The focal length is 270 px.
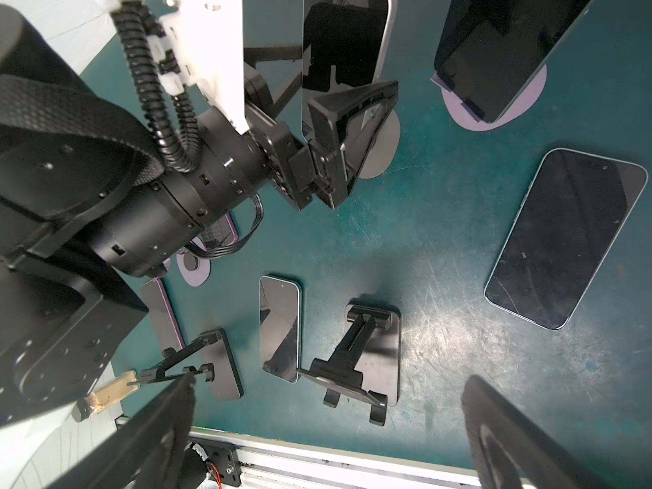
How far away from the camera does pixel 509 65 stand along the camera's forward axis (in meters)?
0.186

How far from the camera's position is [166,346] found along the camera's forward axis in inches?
21.75

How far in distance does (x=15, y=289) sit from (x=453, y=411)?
0.381 metres

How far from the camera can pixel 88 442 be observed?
636mm

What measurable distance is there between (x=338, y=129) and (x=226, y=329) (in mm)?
418

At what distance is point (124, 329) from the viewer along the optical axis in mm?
158

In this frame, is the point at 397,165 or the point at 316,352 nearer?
the point at 397,165

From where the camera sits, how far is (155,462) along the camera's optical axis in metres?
0.082

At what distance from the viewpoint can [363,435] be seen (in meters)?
0.379

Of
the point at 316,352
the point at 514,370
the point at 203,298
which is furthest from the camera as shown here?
the point at 203,298

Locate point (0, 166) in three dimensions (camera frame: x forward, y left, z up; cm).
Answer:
(9.5, 11.4, 2.5)

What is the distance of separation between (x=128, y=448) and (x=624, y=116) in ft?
1.193

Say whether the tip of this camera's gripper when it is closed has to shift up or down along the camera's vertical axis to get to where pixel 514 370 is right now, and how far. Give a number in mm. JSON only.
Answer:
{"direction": "down", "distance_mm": 72}

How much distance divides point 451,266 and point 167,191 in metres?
0.274

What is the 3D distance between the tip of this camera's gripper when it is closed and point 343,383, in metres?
0.152

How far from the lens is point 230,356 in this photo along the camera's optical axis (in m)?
0.473

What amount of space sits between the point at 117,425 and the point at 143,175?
834mm

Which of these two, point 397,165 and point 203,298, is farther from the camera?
point 203,298

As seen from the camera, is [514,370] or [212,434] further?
[212,434]

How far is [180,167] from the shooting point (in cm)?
14.3

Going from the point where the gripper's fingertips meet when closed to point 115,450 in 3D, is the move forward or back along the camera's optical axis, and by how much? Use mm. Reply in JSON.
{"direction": "back", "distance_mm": 30}

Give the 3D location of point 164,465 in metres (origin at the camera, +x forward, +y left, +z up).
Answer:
(0.085, 0.049, -0.063)

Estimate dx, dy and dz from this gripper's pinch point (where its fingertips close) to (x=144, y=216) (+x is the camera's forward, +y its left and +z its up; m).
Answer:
(0.052, 0.099, 0.063)

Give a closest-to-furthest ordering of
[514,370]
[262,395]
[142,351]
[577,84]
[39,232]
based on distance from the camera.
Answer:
[39,232], [577,84], [514,370], [262,395], [142,351]

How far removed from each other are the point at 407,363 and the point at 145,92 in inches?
13.52

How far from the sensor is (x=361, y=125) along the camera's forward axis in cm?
18.0

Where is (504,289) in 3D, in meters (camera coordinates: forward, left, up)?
(0.278, -0.179, -0.042)
